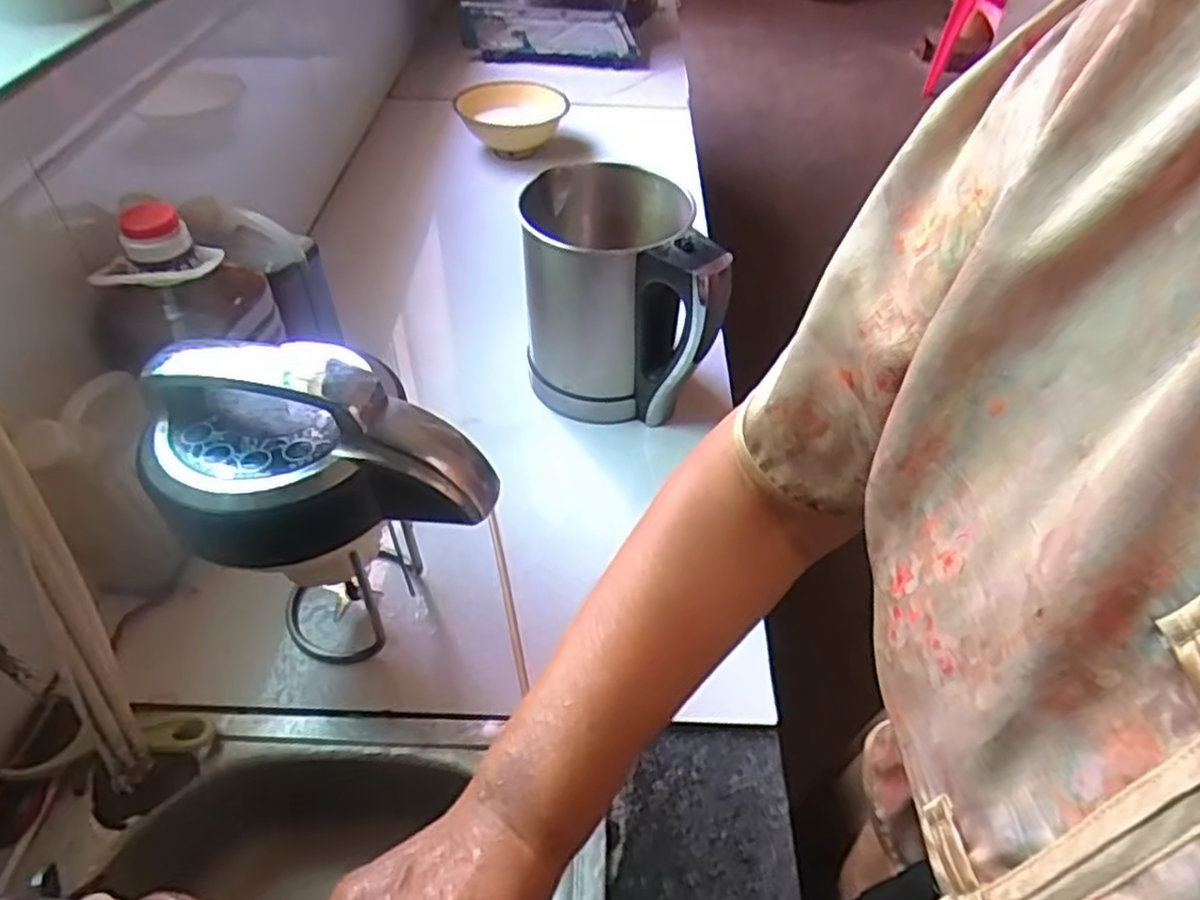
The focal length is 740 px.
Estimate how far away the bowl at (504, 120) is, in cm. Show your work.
Opposite edges: (453, 107), (570, 107)
True span ≈ 19.6 cm
Span in the image = 570 − 453 = 117 px
Distance = focal length × true span / span in the image = 740 × 19.6 / 117 = 124.0 cm
